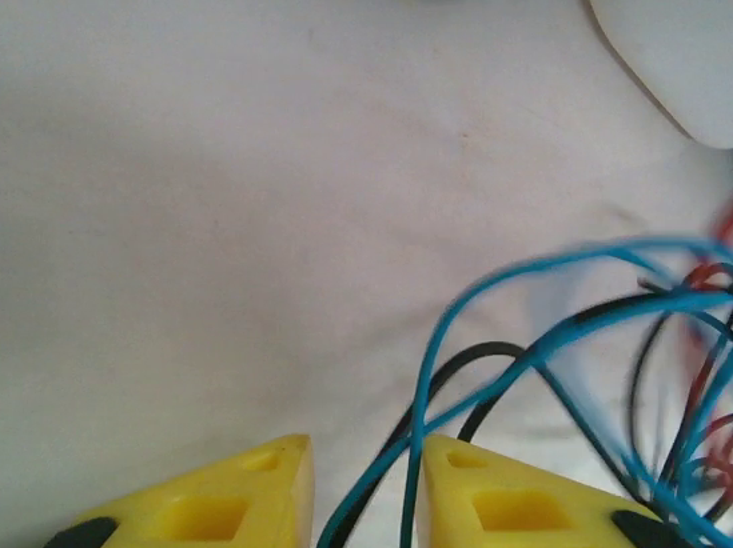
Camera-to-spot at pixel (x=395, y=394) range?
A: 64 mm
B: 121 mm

B

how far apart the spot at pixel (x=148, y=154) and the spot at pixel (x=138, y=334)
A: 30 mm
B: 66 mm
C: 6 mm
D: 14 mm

A

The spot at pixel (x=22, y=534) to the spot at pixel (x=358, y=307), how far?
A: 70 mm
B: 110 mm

A

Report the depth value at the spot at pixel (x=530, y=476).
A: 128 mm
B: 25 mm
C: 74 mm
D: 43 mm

C

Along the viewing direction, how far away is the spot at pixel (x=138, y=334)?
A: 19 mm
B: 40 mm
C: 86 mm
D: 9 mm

C

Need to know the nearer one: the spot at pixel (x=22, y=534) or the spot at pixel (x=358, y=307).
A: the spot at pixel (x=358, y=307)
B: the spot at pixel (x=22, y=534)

B

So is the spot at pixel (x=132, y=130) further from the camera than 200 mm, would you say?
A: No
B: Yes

A

